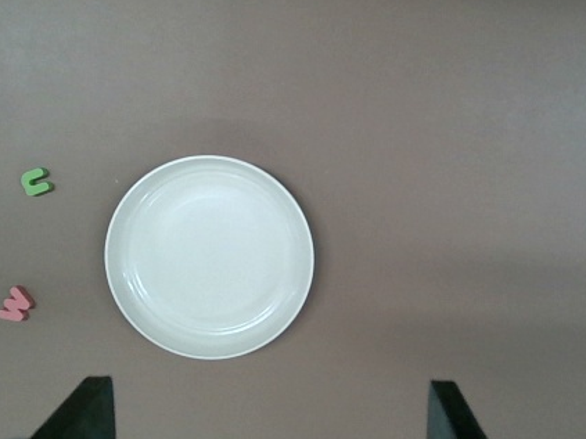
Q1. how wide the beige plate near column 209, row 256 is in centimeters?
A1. Approx. 19.9 centimeters

